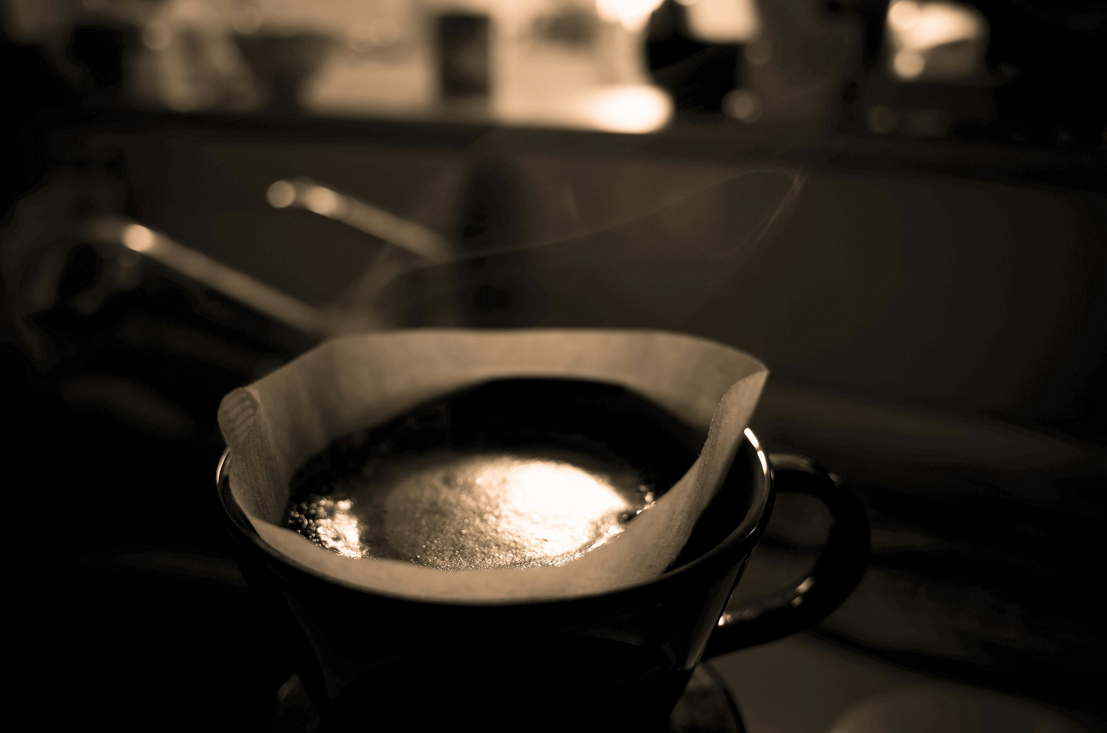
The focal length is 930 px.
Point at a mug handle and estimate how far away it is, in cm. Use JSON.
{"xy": [820, 577], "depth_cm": 20.2}
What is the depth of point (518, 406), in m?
0.273
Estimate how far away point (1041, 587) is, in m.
0.250
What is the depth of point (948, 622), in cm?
24.6
